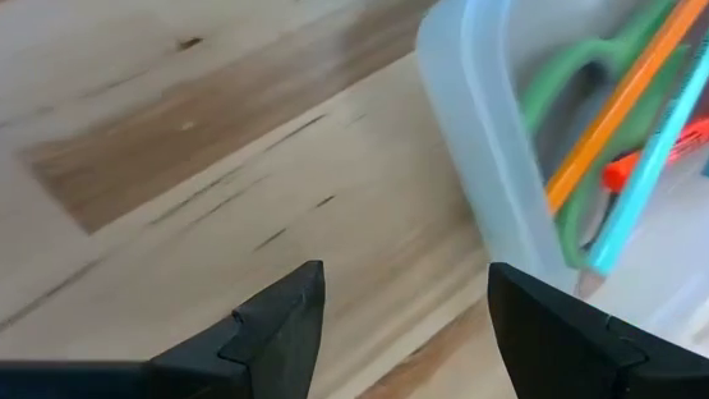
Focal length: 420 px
1. Based on this photo, what's the distance between the green-handled scissors at (566, 99) and the orange pencil at (636, 86)? Use a full sentence.
The estimated distance from the orange pencil at (636, 86) to the green-handled scissors at (566, 99) is 24 mm.
2. Is the green-handled scissors at (566, 99) in excess of 70 mm from the lens? Yes or no?
Yes
3. Could you figure out which of the point at (654, 47) and the point at (271, 70) is farther away? Use a full sentence.
Between the point at (654, 47) and the point at (271, 70), the greater distance from the camera belongs to the point at (654, 47).
4. how far away is the bin wall at (478, 180) from the point at (570, 258)
Use a full sentence.
The distance from the point at (570, 258) to the bin wall at (478, 180) is 52 mm.
5. ok so the orange pencil at (636, 86) and the point at (295, 242), which one is further away from the camera in this shot
Use a full sentence.
In this photo, of the orange pencil at (636, 86) and the point at (295, 242), the more distant one is the orange pencil at (636, 86).
